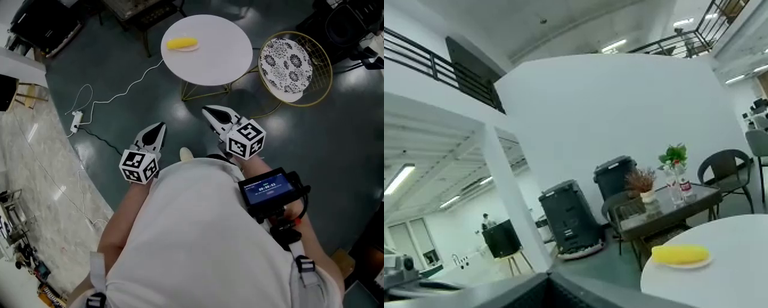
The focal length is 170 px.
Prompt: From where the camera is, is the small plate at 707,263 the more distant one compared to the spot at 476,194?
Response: no

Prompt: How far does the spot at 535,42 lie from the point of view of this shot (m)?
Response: 5.42 m

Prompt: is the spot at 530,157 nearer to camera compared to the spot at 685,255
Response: no

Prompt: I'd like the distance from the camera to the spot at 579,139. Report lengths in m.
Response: 3.00 m

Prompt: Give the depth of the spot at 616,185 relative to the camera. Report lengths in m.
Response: 2.24 m

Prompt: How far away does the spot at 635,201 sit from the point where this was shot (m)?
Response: 1.43 m

